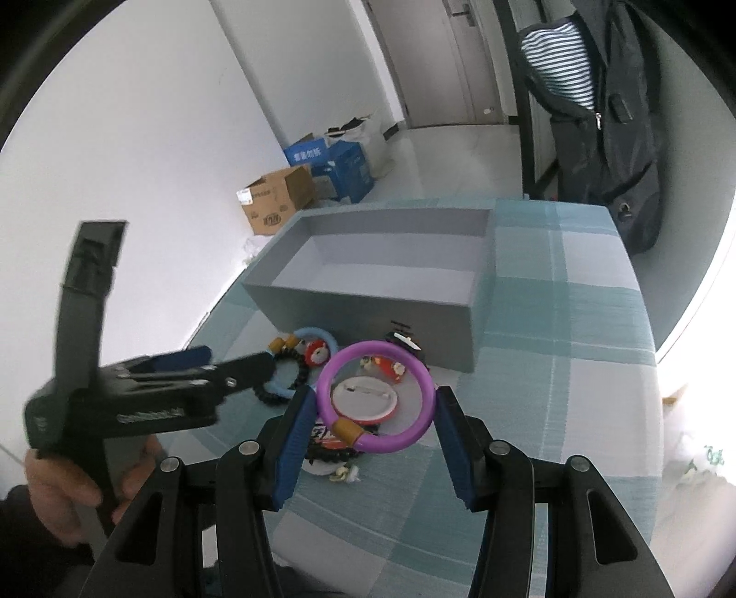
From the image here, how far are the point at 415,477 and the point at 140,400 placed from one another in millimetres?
145

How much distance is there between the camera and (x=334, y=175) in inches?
45.64

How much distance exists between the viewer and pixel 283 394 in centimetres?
19.2

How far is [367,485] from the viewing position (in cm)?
14.5

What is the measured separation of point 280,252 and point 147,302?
0.879 meters

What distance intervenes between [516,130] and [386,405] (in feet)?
7.492

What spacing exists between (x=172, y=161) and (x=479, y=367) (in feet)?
3.713

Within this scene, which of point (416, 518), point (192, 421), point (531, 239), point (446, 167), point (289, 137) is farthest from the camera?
point (446, 167)

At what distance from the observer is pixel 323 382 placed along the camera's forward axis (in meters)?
0.119

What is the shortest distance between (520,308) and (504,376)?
0.059 meters

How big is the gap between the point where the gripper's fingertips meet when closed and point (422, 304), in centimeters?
5.1

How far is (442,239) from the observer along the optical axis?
21.7 centimetres

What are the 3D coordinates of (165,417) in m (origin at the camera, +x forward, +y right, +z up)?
(0.095, -0.094, -0.044)

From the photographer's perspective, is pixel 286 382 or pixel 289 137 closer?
pixel 286 382

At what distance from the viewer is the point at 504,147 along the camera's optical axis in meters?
1.375

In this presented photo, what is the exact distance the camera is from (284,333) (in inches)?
9.86

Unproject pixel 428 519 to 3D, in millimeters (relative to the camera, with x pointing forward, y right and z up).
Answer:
(122, 28, -107)

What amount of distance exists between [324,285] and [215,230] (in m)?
0.944

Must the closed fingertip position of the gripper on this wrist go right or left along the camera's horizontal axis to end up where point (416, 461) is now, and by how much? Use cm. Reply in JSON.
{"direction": "right", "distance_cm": 2.2}

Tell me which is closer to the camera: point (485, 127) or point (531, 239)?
point (531, 239)

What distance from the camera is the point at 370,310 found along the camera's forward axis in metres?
0.164

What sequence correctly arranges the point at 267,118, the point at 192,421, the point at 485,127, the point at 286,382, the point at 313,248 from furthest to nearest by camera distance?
the point at 485,127 → the point at 267,118 → the point at 313,248 → the point at 286,382 → the point at 192,421

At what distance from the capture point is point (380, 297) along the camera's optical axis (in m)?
0.151

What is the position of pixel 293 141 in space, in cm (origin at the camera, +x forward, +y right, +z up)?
(121.1, -42.7, 91.3)

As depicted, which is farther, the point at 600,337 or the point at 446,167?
the point at 446,167

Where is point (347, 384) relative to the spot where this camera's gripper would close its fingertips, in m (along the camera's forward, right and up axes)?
(0.053, -0.020, -0.007)

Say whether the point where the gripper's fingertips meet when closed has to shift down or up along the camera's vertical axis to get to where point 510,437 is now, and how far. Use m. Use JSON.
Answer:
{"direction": "down", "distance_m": 0.030}
